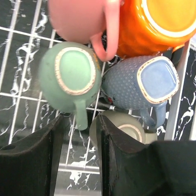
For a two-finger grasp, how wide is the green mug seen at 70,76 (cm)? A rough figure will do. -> 7 cm
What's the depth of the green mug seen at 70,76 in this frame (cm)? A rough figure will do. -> 16 cm
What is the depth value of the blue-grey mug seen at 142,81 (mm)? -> 150 mm
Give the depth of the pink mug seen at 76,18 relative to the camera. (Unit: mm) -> 165 mm
